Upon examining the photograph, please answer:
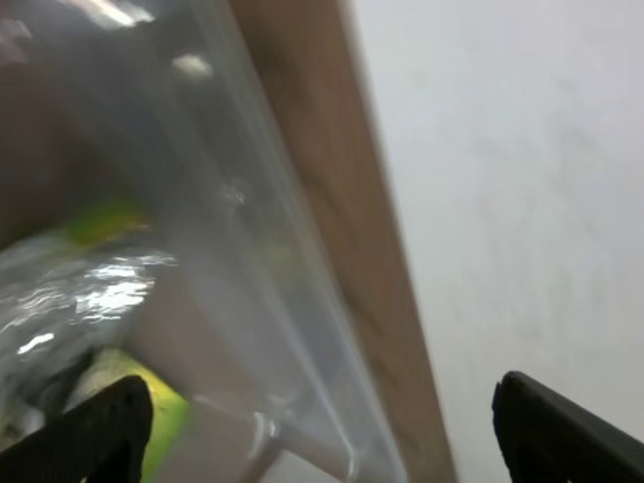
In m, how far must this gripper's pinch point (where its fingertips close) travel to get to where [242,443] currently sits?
0.22

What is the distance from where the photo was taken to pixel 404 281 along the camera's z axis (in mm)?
452

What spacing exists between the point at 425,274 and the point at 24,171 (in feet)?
1.14

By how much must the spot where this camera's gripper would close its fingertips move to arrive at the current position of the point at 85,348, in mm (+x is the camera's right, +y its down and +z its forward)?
(-98, 10, 85)

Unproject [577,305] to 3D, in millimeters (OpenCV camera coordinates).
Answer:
(212, 53, 358)

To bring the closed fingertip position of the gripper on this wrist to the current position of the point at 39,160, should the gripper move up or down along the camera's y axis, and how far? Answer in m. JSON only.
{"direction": "up", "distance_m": 0.066}

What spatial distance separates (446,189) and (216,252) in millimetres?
202

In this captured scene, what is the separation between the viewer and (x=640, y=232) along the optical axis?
0.29 meters

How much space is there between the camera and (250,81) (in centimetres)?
25.5

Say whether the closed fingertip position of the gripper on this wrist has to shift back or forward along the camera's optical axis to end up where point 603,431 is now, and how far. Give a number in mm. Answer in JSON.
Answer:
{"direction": "back", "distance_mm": 30}

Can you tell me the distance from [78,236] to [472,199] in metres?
0.28

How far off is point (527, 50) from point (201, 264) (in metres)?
0.23

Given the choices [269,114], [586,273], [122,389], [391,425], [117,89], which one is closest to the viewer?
[122,389]

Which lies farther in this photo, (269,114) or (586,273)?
(586,273)

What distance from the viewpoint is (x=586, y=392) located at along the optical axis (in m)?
0.41

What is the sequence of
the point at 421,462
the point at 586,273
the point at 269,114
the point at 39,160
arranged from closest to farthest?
the point at 39,160
the point at 269,114
the point at 586,273
the point at 421,462

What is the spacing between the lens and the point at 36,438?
6.5 centimetres

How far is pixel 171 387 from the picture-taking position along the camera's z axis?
0.779 ft

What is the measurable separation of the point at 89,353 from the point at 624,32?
31.0 centimetres

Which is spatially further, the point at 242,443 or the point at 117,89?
the point at 242,443

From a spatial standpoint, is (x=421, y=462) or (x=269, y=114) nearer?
(x=269, y=114)

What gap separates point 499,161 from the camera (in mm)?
317

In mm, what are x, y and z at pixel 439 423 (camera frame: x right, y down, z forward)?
(161, 250, 595)

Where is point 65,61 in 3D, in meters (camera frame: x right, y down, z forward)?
(-0.103, -0.073, 0.174)

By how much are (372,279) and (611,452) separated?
340 mm

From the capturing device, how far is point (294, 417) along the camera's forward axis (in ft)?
1.03

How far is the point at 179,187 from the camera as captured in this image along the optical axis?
225mm
